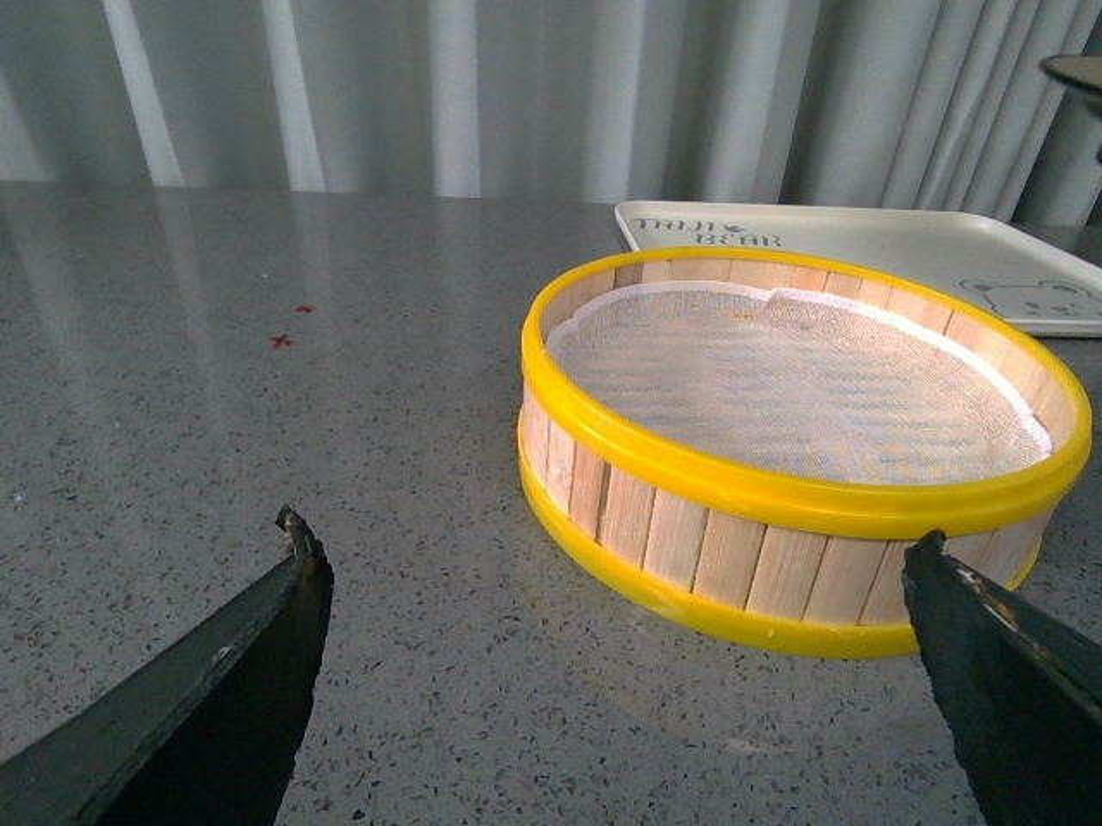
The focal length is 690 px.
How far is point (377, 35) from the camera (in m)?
0.64
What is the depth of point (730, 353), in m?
0.35
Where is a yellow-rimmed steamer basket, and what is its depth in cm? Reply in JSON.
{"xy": [755, 554], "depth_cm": 20.9}
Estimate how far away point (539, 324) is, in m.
0.28
